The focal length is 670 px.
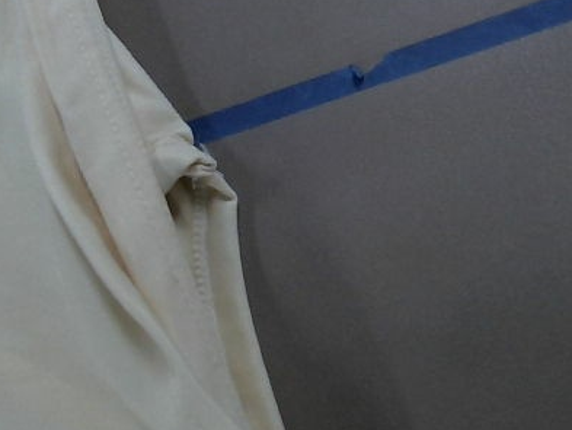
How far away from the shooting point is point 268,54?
23.4 centimetres

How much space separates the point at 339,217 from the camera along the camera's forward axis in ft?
0.710

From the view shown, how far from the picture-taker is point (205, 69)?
0.240 metres

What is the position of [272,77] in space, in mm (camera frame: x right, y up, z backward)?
(-5, 48, -232)

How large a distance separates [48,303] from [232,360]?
0.221ft

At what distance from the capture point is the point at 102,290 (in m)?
0.214

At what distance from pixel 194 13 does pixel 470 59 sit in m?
0.102

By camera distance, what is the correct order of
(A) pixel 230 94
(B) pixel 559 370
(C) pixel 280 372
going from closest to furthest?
(B) pixel 559 370 < (C) pixel 280 372 < (A) pixel 230 94

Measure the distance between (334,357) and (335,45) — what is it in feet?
0.338

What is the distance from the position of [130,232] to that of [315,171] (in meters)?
0.062

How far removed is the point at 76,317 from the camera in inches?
8.82

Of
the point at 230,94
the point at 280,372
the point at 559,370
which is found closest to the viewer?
the point at 559,370

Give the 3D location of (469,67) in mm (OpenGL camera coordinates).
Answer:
(59, 48, -214)

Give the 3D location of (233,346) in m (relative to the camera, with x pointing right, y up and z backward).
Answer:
(-0.016, -0.041, -0.214)

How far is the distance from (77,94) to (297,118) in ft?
0.245

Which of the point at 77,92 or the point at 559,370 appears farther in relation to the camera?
the point at 77,92

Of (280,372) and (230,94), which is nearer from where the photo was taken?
(280,372)

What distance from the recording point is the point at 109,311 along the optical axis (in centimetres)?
21.4

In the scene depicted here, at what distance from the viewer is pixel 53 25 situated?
0.776 ft

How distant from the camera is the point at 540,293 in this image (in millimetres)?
197

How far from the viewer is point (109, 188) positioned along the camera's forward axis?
0.707 ft

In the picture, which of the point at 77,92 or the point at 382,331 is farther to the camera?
the point at 77,92
